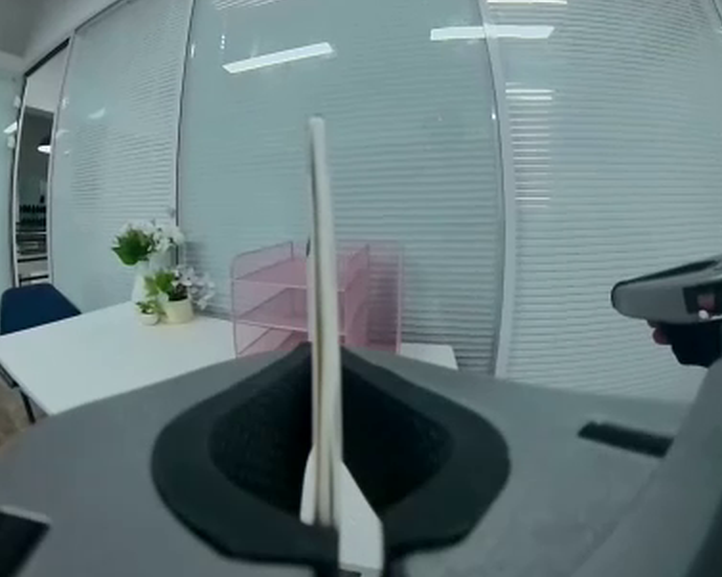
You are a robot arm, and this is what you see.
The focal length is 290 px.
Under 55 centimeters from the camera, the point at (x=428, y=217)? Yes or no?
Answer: No
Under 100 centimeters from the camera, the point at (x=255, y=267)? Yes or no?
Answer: Yes
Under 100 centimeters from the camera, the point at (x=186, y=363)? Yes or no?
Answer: Yes
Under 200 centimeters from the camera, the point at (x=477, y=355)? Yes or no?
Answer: Yes
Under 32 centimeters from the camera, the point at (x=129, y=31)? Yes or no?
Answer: No
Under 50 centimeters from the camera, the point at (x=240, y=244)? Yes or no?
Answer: No
